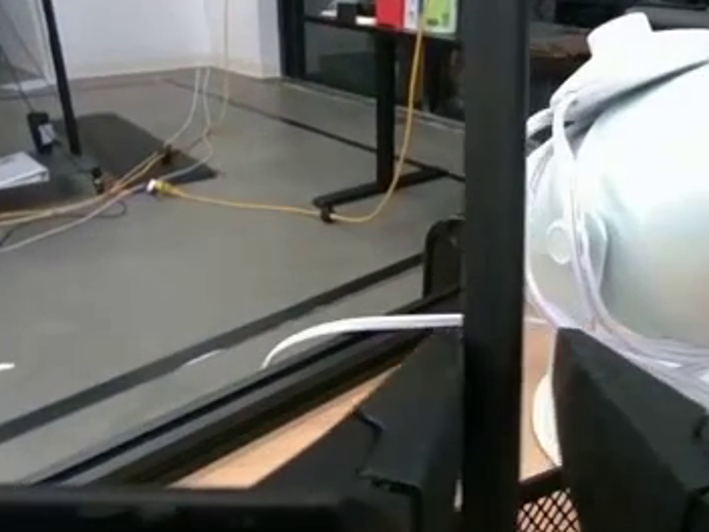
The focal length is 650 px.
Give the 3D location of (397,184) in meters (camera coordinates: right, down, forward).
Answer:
(0.209, -0.381, 3.033)

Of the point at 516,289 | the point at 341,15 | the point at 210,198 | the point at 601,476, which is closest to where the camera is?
the point at 601,476

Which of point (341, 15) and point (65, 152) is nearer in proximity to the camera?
point (341, 15)

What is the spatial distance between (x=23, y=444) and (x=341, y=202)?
158.9 centimetres

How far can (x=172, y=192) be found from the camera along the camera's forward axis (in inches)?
115.64

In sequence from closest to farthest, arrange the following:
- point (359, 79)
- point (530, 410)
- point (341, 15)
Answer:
point (530, 410)
point (341, 15)
point (359, 79)

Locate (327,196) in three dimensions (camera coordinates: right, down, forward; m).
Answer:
(-0.107, -0.298, 2.823)

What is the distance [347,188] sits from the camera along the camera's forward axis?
9.819ft

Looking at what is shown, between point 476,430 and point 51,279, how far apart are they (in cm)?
237.3

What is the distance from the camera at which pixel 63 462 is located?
0.898 feet

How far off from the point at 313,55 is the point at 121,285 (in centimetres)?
317.2

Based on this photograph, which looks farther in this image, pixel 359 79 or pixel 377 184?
pixel 359 79

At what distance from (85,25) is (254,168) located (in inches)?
77.67

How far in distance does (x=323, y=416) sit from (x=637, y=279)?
16.2 centimetres

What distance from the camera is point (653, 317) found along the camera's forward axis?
0.224m

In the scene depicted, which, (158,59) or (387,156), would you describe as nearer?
(387,156)

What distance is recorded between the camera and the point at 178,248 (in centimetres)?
244.5

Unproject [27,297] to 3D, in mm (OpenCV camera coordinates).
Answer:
(-996, 94, 2146)

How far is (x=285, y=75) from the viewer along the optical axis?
5172mm

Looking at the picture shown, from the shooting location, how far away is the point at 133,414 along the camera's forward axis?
1.621 metres

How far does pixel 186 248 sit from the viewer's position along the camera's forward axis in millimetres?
2444

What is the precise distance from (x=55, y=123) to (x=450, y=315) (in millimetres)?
3429

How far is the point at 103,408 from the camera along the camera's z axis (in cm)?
164.2
